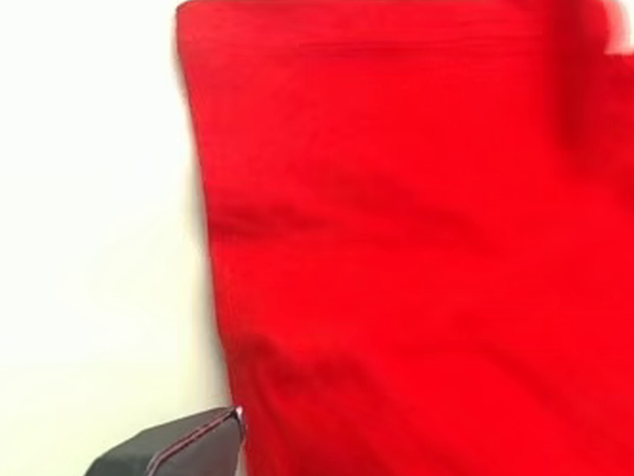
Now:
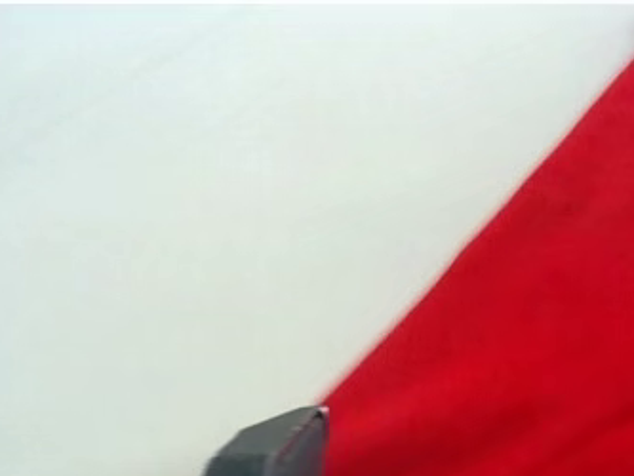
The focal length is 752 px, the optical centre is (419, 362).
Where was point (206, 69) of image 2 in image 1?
out of view
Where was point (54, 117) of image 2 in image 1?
out of view
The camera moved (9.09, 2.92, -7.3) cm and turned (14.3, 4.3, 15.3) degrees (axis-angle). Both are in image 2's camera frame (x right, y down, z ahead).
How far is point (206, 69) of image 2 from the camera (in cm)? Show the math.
Match in image 1: out of view, so can't triangulate
Depth ≈ 37.6 cm
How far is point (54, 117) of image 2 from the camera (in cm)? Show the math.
Match in image 1: out of view, so can't triangulate
Depth ≈ 35.3 cm
